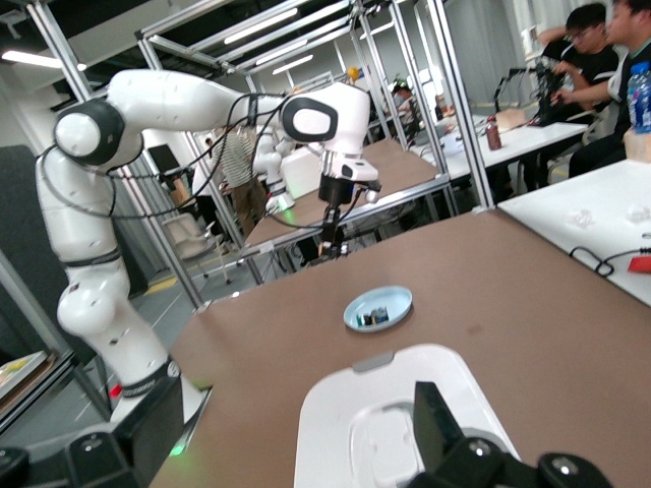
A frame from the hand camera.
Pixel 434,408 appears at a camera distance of 12.5cm.
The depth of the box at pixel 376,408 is 50.3cm.
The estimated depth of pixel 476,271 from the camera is 103.4cm.
